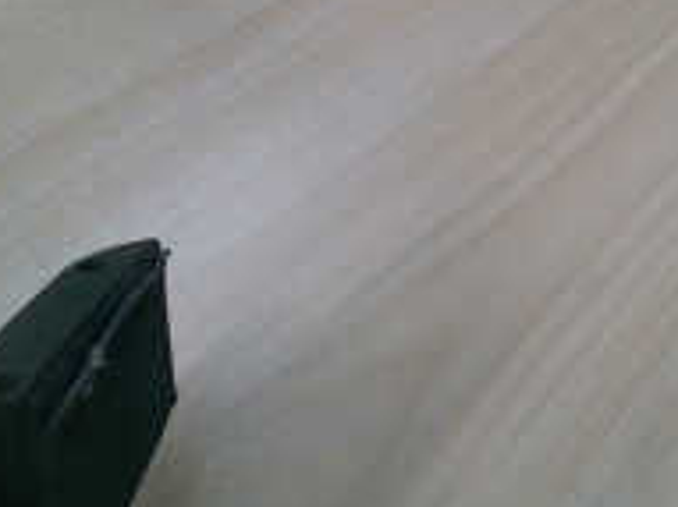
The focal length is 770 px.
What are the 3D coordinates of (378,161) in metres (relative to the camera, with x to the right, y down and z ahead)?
(0.008, -0.018, 0.152)

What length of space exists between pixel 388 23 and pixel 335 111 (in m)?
0.03

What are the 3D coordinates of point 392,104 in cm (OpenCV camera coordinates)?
(1.1, -3.1, 15.7)

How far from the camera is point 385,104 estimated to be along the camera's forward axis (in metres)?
0.16

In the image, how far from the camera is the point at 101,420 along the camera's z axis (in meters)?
0.08

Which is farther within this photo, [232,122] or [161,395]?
[232,122]

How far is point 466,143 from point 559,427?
0.193 ft

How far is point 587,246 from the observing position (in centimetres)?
15.3

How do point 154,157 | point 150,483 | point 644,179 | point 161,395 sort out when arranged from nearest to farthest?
point 161,395 → point 150,483 → point 154,157 → point 644,179

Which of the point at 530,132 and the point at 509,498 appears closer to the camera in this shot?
the point at 509,498

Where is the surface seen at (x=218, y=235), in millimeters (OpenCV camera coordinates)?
(-21, -3, 139)

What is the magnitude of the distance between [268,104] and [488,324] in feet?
0.20

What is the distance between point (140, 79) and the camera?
0.15 metres

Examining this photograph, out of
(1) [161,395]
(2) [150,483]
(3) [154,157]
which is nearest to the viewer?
(1) [161,395]

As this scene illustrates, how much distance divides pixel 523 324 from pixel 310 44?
0.07 m

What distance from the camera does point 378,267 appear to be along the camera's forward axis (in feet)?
0.47

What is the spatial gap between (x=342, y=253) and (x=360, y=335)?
16 millimetres

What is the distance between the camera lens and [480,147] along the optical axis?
0.16 metres

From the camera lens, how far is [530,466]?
134 mm

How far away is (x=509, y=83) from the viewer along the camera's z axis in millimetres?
166

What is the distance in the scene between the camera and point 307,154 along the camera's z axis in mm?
149

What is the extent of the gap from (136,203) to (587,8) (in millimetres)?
115
